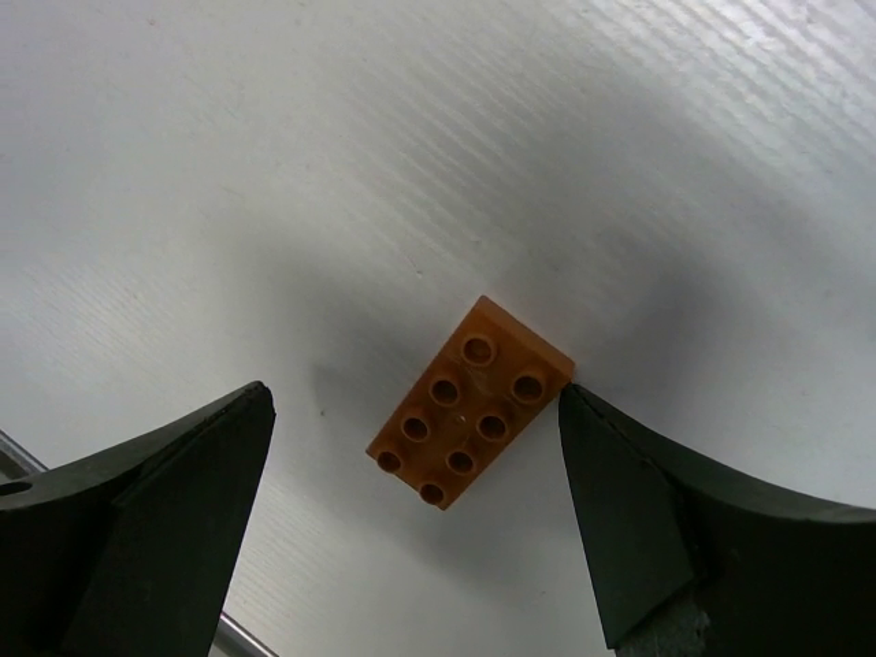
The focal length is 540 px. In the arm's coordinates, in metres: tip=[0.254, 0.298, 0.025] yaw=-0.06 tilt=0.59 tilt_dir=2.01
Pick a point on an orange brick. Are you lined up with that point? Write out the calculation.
Orange brick: pixel (494, 377)
Spot straight below the gripper: (416, 394)
Error right in the image ≈ 0.022 m
Error up in the image ≈ 0.008 m
Image right, in the arm's axes = (cos(yaw), sin(yaw)) = (cos(-0.06), sin(-0.06)) = (0.998, -0.060)
Image up, in the arm's axes = (-sin(yaw), cos(yaw)) = (0.060, 0.998)
Move = error right * image right + error up * image up = 0.022 * (0.998, -0.060) + 0.008 * (0.060, 0.998) = (0.022, 0.007) m
Target = tip + move = (0.254, 0.298) + (0.022, 0.007) = (0.276, 0.305) m
Distance to move = sqrt(0.022^2 + 0.007^2) = 0.023 m
Lined up (within 0.02 m)? 0.023 >= 0.02, so no
